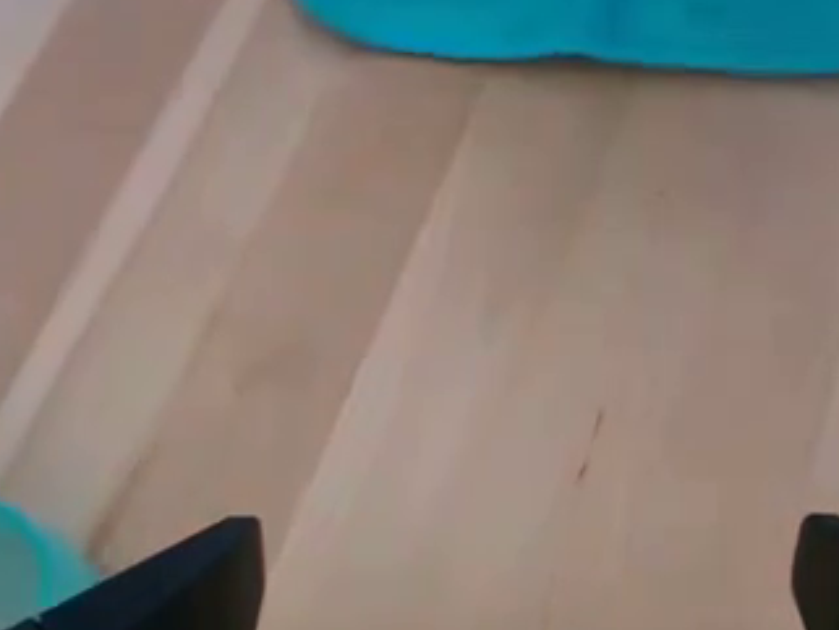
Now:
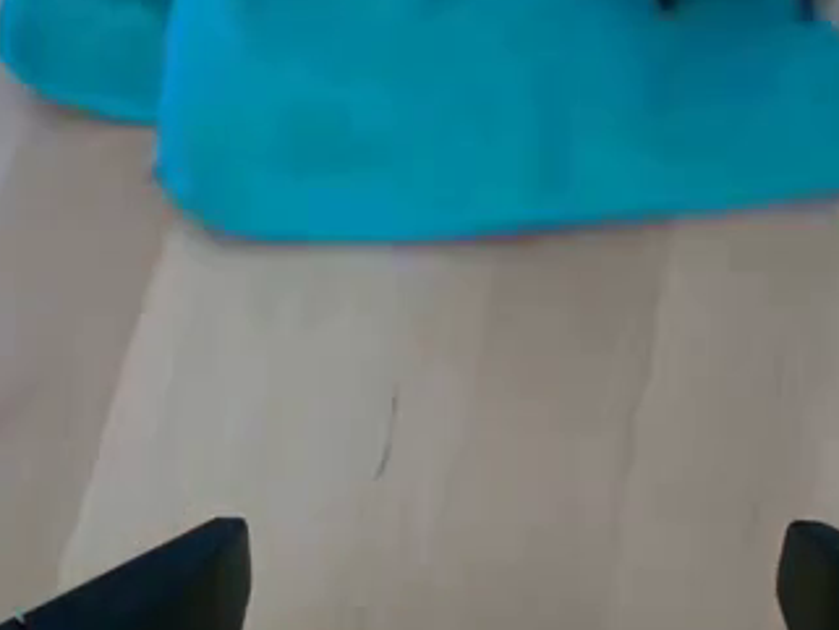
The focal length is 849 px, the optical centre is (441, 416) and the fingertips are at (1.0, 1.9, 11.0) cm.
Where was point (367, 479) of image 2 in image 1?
[570, 475]
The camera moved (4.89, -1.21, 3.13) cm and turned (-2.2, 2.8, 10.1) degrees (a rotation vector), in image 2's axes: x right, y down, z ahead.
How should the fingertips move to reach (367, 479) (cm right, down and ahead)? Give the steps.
Match in image 1: (570, 475)
Lens distortion: small
Corrected for the turn = (570, 475) rotated by (2.2, -2.8, -10.1) degrees = (533, 422)
Disparity in x = 533 - 367 = 166 px
Pixels from centre = 533 - 441 = 92 px
Depth = (focal length × move right - pixels from centre × move ahead) / disparity = (849 × 4.89 - 92 × 3.13) / 166 = (4151.61 - 287.96) / 166 = 3863.65 / 166 = 23.3 cm
Right of the camera = (x - centre x) × depth / focal length = (367 - 441) × 23.3 / 849 = -2.0 cm
Down from the camera = (y - centre y) × depth / focal length = (479 - 416) × 23.3 / 849 = 1.7 cm
Offset = (right, down, depth) - fingertips = (-2.0, 1.7, 23.3) - (1.0, 1.9, 11.0) = (-3.0, -0.2, 12.3) cm
Is that point where the fingertips would close? no
